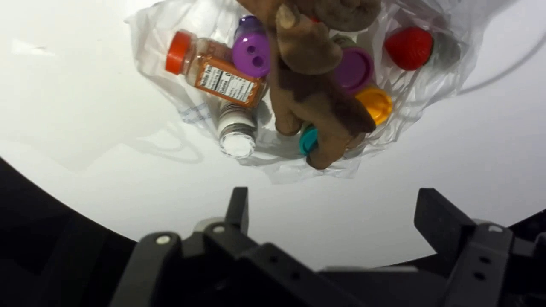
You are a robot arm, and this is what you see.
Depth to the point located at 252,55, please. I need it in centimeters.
30.1
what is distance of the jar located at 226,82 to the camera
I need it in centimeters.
32.6
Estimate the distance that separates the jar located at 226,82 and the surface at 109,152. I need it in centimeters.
24.5
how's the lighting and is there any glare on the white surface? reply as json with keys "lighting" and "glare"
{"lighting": "bright on the table, dark at the lower corners", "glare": true}
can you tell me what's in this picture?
a brown plush toy, a few small bottles, a strawberry-like item and some colorful round pieces sit on crumpled clear plastic on a white surface, with a black gripper in front.
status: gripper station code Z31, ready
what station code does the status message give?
station code Z31
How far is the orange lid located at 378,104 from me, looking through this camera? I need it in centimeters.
34.8
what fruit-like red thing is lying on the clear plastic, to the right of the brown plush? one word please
strawberry
